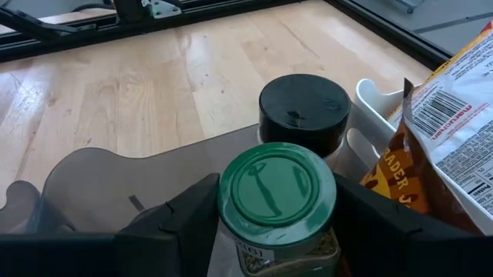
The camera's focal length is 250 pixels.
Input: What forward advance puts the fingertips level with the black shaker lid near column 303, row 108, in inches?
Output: About 0.8 inches.
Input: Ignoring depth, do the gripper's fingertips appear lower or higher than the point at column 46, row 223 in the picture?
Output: Higher.
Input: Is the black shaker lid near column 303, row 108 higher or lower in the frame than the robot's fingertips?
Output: Higher.
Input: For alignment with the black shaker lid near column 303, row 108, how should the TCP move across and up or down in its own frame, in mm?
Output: 16 millimetres right; 29 millimetres up.
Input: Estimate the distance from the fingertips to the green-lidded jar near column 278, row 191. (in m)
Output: About 0.016 metres.
